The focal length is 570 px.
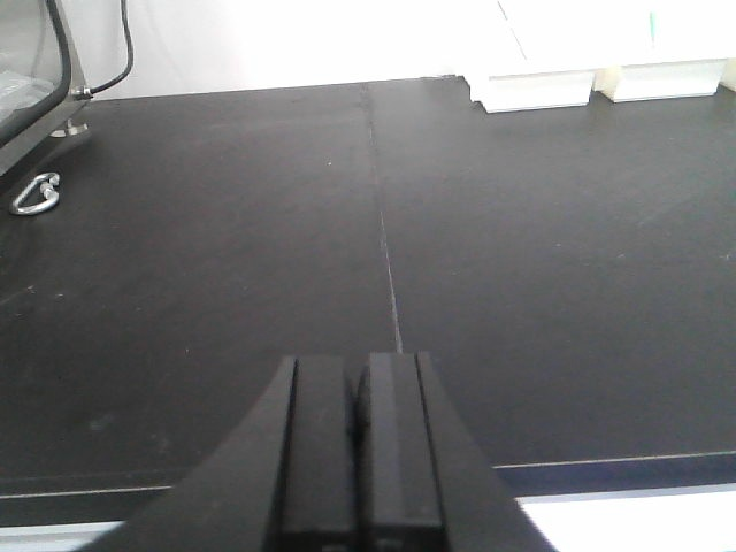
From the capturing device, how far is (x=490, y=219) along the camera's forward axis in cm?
48.8

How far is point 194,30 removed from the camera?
0.88 meters

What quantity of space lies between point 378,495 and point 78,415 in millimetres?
306

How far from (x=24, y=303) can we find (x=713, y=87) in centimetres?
79.1

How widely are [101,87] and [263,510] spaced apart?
880 mm

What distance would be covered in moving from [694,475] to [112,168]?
62.5cm

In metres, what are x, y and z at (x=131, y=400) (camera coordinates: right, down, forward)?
(-0.131, 0.088, 0.335)

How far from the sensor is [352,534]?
0.236 ft

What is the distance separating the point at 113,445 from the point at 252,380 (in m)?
0.08

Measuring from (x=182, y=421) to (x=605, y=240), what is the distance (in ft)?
1.09

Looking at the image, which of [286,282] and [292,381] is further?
[286,282]

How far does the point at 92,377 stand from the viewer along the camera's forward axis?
13.95 inches

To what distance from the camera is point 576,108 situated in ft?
2.36

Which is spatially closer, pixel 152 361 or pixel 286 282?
pixel 152 361

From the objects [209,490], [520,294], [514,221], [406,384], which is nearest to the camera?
[209,490]

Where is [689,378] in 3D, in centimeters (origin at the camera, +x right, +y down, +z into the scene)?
(18.5, 7.1, 31.6)

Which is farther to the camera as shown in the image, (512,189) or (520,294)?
(512,189)

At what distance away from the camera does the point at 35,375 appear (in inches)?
14.19

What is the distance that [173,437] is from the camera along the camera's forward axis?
0.31 meters

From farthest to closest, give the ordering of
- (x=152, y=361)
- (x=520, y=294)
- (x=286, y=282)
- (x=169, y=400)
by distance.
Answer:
(x=286, y=282) > (x=520, y=294) > (x=152, y=361) > (x=169, y=400)

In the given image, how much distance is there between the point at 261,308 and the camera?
0.40 metres

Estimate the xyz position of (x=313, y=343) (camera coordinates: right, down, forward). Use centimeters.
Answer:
(-2.7, 6.0, 36.6)

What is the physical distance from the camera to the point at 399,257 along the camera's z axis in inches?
17.61
